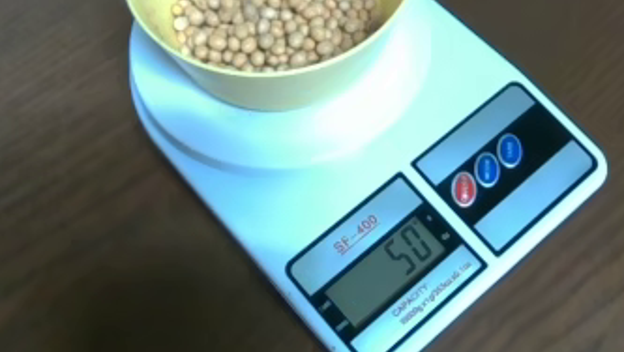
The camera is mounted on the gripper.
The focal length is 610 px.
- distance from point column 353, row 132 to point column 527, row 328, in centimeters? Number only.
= 11.3
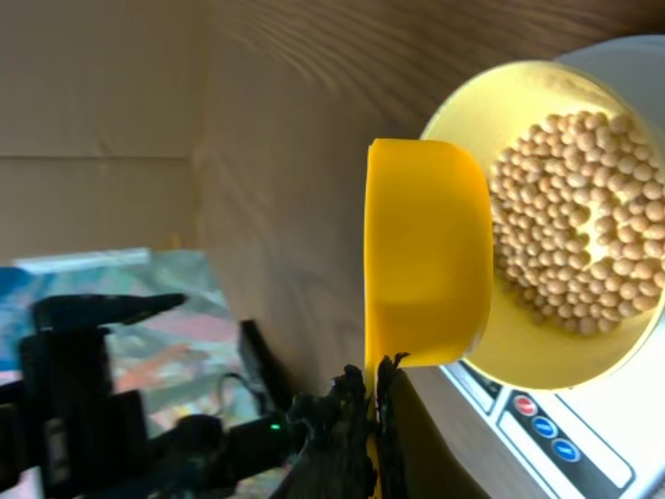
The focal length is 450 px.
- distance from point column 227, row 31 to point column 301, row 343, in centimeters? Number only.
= 48.3
